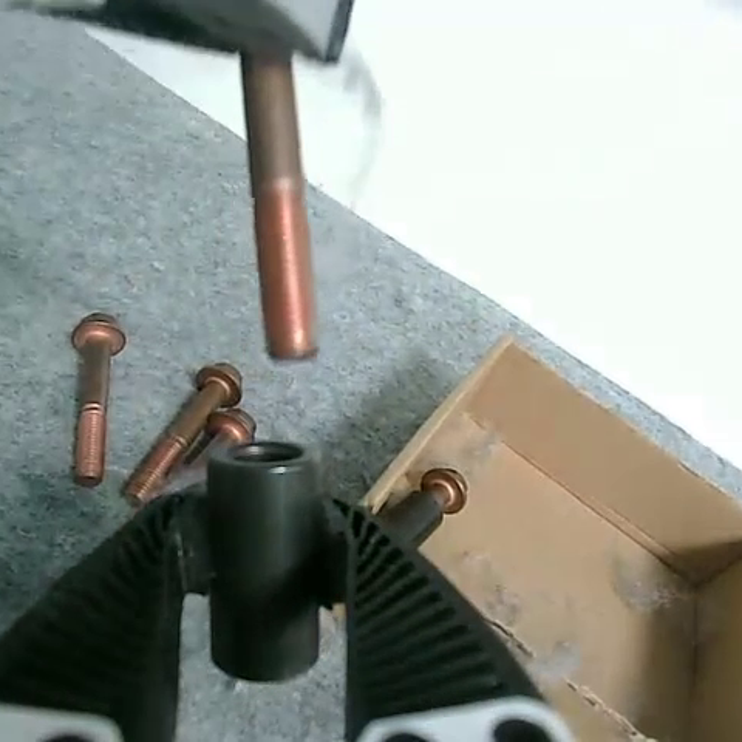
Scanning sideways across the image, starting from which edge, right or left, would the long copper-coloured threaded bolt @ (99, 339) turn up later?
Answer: right
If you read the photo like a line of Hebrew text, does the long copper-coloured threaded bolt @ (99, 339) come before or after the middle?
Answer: after
